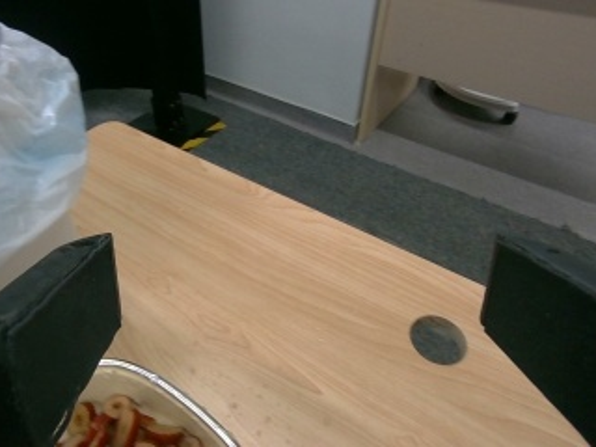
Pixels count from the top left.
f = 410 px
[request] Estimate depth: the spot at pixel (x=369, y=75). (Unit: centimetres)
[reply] 147.3 cm.
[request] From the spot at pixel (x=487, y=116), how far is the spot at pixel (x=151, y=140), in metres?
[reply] 1.665 m.
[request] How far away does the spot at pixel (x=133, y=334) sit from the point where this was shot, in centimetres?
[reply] 35.8 cm.
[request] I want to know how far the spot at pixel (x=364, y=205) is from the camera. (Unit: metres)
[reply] 1.396 m.
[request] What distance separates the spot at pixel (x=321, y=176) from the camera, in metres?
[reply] 1.502 m.
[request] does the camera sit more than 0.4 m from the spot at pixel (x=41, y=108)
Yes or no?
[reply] No.
